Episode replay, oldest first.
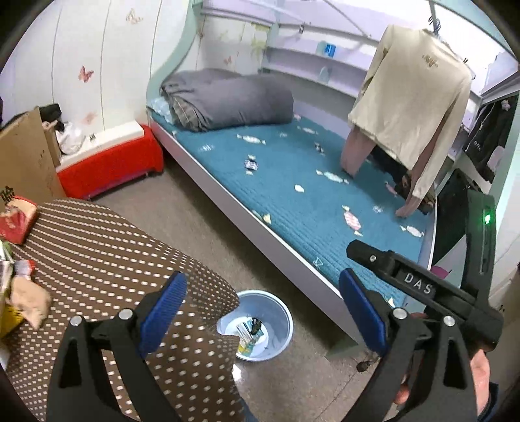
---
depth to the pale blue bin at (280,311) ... 66.3 centimetres
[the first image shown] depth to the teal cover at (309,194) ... 82.3 centimetres
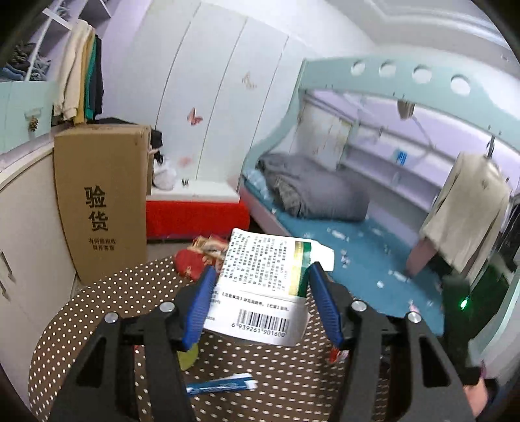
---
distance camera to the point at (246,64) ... 123.4 centimetres
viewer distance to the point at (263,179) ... 159.8 centimetres
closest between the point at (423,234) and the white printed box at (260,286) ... The white printed box at (260,286)
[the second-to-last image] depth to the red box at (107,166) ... 100.9 centimetres
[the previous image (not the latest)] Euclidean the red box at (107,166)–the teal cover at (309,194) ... 126.4 centimetres
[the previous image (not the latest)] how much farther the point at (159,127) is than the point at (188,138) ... 16.8 centimetres
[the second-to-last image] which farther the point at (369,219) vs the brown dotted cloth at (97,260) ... The point at (369,219)
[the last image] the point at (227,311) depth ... 10.2 centimetres
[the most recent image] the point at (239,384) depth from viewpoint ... 15.8 centimetres
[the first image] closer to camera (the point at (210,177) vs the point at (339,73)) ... The point at (210,177)
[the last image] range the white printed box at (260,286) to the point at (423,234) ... 118.7 centimetres
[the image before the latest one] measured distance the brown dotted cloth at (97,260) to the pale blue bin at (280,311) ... 62.4 centimetres
